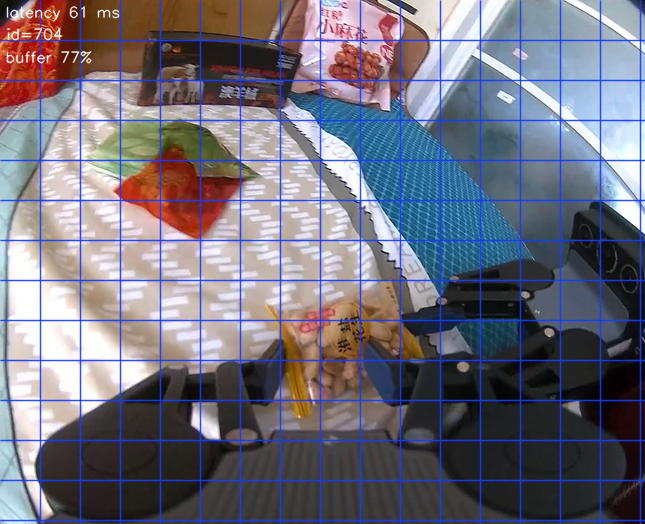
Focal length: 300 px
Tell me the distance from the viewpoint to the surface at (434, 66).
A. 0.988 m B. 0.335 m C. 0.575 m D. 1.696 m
C
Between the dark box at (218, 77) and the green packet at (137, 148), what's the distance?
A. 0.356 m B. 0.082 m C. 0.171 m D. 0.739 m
C
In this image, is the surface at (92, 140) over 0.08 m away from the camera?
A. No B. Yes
B
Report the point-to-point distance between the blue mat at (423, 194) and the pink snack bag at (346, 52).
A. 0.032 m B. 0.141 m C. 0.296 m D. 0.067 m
C
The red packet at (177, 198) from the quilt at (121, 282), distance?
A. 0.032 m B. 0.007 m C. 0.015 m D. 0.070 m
D
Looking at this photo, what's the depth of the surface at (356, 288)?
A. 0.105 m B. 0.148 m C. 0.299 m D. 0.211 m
D
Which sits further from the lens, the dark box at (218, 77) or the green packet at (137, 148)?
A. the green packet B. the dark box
B
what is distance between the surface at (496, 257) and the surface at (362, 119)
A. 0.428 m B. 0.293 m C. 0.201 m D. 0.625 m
B
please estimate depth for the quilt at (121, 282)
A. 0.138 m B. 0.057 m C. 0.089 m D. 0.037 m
A
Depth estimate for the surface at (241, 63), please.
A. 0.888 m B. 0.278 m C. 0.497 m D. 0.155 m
B
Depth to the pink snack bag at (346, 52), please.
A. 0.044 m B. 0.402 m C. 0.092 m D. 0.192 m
B
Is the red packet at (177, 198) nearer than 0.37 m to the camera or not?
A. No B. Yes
B
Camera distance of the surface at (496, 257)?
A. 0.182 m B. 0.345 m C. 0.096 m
B
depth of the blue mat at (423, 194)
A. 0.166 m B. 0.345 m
B
